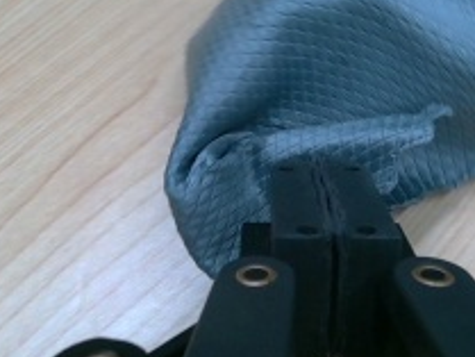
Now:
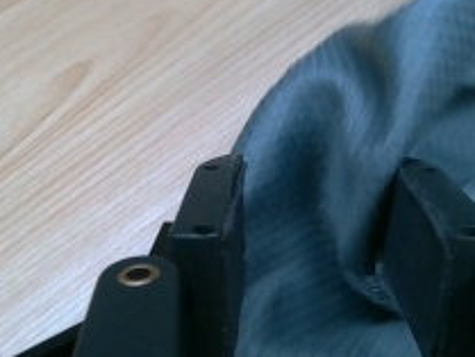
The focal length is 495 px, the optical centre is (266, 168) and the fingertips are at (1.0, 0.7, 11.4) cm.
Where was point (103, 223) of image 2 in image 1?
[42, 77]
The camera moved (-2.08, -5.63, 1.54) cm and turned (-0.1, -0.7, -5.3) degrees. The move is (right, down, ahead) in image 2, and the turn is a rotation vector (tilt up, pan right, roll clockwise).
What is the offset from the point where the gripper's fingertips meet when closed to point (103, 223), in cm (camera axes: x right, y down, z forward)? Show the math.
In image 1: (42, 77)
Lens distortion: small
Corrected for the turn = (42, 77) rotated by (0.1, 0.7, 5.3) degrees = (58, 57)
Parallax in y = 57 - 223 = -166 px
Pixels from centre = 57 - 168 = -111 px
Depth = (focal length · move down - pixels from centre · move ahead) / parallax = (495 · (-5.63) - (-111) · 1.54) / (-166) = (-2786.85 - (-170.94)) / (-166) = -2615.91 / (-166) = 15.8 cm
Right of the camera = (x - centre x) · depth / focal length = (103 - 266) · 15.8 / 495 = -5.2 cm
Down from the camera = (y - centre y) · depth / focal length = (223 - 168) · 15.8 / 495 = 1.8 cm
Offset = (right, down, depth) - fingertips = (-5.2, 1.8, 15.8) - (1.0, 0.7, 11.4) = (-6.2, 1.1, 4.4) cm
Between the fingers? no
